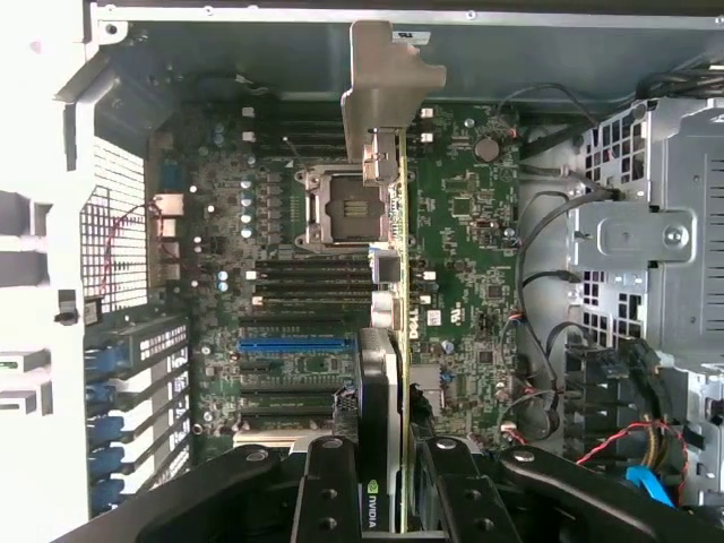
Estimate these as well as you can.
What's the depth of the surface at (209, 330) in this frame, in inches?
15.1 in.
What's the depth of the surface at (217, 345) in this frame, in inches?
15.2 in.
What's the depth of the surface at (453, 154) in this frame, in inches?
15.2 in.
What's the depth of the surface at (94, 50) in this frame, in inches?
9.0 in.
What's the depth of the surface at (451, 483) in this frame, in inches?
3.5 in.
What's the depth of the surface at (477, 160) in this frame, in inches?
15.2 in.
